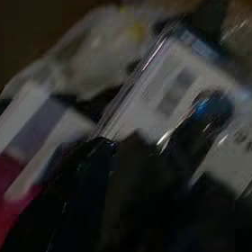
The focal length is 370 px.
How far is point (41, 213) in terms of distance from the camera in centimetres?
8.0

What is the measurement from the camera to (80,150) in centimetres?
9.8

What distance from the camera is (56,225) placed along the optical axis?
0.245 ft

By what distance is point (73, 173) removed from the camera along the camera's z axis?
8.9 cm

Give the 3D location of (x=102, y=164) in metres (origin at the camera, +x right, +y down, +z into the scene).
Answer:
(-0.006, 0.010, 0.102)

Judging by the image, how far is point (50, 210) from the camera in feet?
0.261

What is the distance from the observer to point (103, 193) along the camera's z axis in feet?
0.337

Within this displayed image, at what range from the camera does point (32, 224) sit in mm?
78

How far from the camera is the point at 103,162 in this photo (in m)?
0.104

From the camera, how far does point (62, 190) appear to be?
0.277 ft
